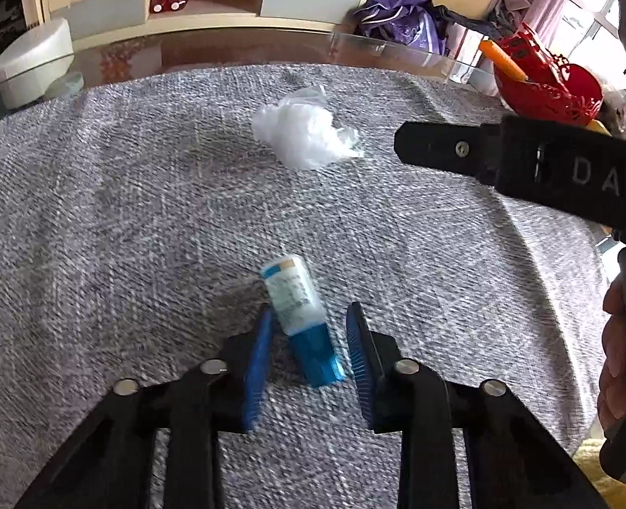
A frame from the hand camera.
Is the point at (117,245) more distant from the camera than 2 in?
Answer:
Yes
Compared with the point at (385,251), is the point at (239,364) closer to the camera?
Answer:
Yes
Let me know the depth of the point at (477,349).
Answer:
5.8 in
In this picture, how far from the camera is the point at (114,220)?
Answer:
5.1 in
